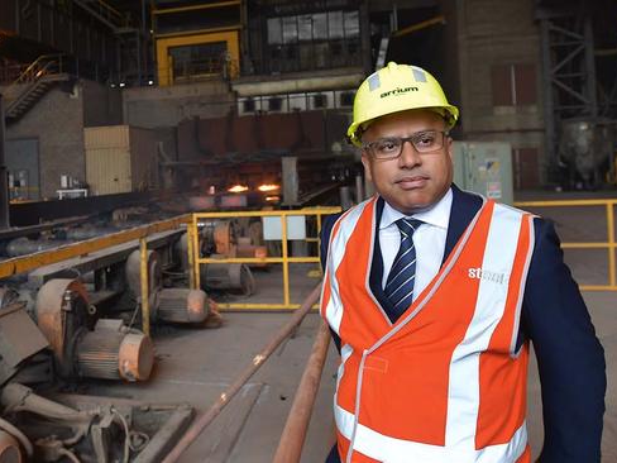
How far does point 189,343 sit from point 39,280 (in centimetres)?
178

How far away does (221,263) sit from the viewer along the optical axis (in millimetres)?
7563

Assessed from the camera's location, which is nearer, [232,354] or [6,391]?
[6,391]

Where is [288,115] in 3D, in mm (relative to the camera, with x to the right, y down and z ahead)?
(-575, -3393, 15077)

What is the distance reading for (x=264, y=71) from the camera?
90.0 ft

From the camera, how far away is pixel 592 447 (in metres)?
1.37

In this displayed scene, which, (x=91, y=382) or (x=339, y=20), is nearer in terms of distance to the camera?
(x=91, y=382)

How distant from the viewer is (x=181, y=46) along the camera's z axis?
94.6 ft

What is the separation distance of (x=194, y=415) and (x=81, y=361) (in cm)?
109

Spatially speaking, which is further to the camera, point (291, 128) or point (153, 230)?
point (291, 128)

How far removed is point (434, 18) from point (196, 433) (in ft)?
101

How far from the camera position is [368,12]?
2749 cm

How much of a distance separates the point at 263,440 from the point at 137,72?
31.8 meters

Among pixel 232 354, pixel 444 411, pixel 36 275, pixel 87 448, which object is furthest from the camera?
pixel 232 354

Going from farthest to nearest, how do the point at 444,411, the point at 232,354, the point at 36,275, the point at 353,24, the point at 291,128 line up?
the point at 353,24
the point at 291,128
the point at 232,354
the point at 36,275
the point at 444,411

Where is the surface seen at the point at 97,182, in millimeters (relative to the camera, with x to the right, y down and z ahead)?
(-9036, -2088, 22040)

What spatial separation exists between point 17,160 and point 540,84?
2403 centimetres

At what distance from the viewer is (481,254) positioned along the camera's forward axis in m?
1.36

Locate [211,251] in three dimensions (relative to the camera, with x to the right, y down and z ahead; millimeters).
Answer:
(-1608, 326, 8543)

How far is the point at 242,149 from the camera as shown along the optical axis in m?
15.0

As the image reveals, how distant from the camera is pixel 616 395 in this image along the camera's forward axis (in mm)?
3939

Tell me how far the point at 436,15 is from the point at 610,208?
85.3ft

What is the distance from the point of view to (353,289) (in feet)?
4.87
